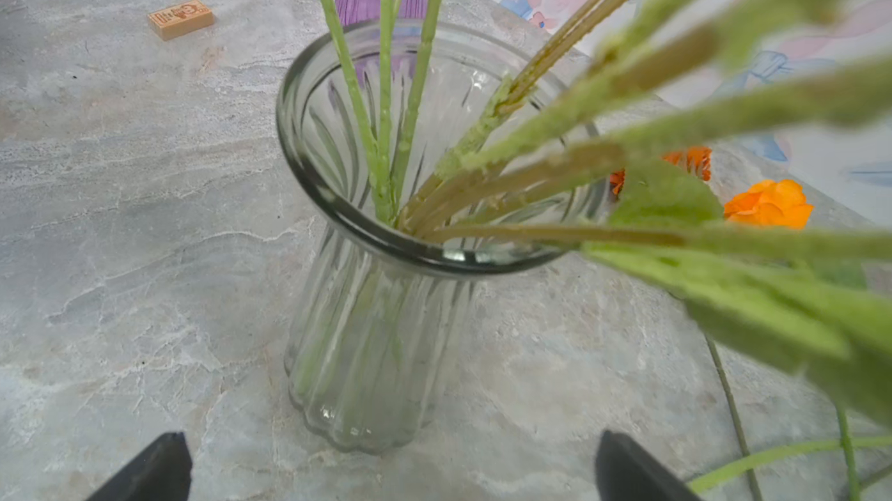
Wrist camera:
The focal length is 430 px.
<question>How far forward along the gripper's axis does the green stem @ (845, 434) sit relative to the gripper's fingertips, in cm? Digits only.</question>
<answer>16.3</answer>
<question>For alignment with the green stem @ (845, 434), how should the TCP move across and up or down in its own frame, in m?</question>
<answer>0.340 to the right; 0.200 down</answer>
